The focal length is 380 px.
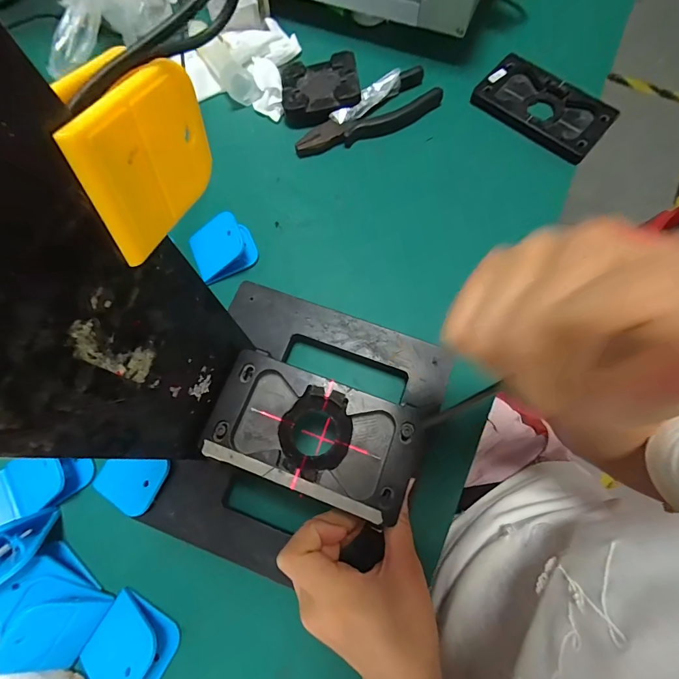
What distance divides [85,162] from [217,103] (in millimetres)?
366

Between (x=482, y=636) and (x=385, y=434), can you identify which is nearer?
(x=385, y=434)

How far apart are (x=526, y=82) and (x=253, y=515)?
0.487 metres

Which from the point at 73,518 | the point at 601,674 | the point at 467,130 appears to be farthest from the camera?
the point at 467,130

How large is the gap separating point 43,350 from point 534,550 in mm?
384

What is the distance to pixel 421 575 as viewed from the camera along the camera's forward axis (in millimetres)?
229

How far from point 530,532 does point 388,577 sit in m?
0.200

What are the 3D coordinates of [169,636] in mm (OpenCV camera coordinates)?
(-120, 209, 267)

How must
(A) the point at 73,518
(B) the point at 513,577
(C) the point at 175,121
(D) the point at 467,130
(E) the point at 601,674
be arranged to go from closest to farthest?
1. (C) the point at 175,121
2. (E) the point at 601,674
3. (A) the point at 73,518
4. (B) the point at 513,577
5. (D) the point at 467,130

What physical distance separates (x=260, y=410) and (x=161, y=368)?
8.6 cm

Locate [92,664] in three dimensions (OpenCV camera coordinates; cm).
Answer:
(-16.5, 21.7, 25.3)

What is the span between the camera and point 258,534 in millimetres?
271

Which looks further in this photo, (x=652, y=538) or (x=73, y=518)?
(x=73, y=518)

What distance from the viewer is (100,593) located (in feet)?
0.890

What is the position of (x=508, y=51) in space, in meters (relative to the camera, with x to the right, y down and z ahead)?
(0.174, -0.297, 0.391)

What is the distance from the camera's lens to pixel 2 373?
4.01 inches

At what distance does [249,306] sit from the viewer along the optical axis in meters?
0.320

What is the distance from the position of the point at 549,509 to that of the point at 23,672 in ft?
1.398

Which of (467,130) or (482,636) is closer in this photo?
(482,636)

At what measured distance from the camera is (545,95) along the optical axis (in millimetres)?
388

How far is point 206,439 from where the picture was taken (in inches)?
9.32

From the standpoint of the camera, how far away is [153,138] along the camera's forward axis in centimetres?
12.1

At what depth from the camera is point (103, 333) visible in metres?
0.134
